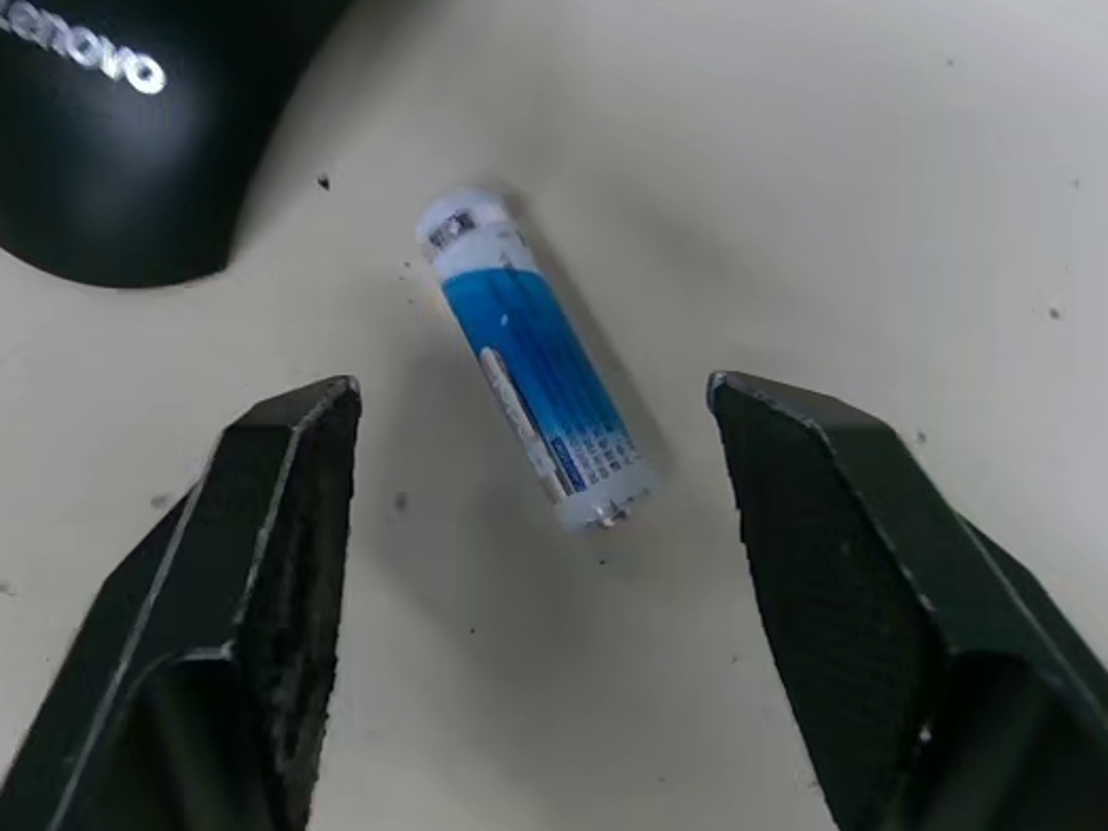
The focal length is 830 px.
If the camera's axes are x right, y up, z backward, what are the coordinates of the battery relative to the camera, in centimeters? 1.2, -0.4, -11.1
